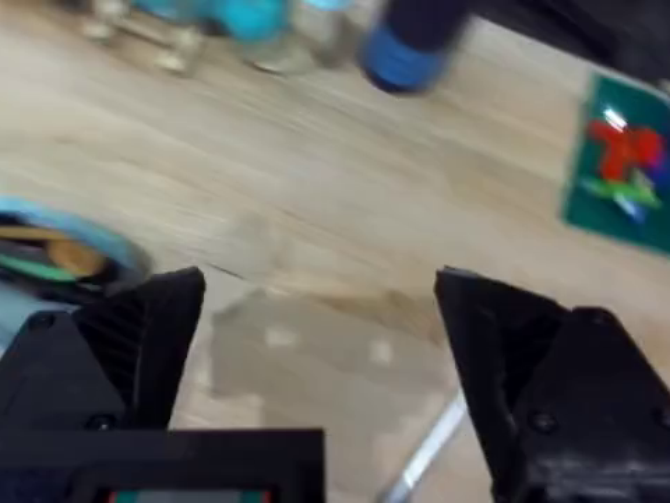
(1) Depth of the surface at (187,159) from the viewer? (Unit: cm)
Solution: 42.9cm
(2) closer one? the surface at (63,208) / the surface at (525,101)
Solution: The surface at (63,208)
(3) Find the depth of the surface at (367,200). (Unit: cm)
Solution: 44.7cm
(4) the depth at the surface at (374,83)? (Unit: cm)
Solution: 46.2cm
